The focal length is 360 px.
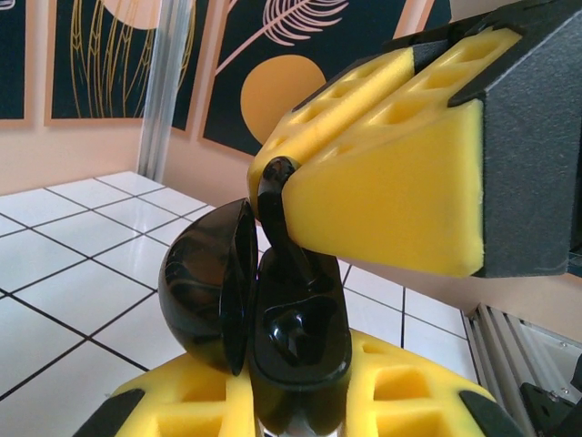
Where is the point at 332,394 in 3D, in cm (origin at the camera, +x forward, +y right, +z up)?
(6.4, 0.8, -3.1)

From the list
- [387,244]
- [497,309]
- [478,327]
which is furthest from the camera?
[497,309]

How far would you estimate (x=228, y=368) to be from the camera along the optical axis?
0.06 metres

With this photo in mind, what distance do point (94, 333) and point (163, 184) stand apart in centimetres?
51.7

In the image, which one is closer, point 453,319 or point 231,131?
point 453,319

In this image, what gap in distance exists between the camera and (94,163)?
0.66 metres

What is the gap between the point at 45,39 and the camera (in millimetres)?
497

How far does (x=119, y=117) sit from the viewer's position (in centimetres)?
68.2

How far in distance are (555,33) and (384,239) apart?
0.05m

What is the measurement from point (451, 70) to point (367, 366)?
0.210 feet

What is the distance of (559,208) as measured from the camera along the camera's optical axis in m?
0.08

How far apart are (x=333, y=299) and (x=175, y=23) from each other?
0.76 m

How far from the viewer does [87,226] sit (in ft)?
1.68

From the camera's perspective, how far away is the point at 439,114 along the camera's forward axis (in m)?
0.06

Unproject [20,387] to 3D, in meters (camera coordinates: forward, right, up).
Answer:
(0.277, -0.209, -0.129)

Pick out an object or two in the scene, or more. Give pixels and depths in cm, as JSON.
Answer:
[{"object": "open black charging case", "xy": [300, 331], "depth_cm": 7.6}, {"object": "black earbud", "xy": [273, 196], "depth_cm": 8.1}]

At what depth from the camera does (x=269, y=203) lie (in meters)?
0.08

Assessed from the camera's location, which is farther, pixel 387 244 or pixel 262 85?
pixel 262 85
